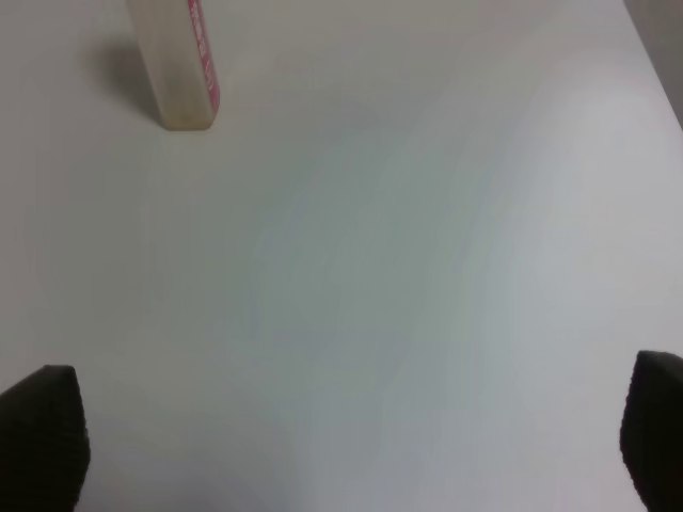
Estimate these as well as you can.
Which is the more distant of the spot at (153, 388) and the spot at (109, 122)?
The spot at (109, 122)
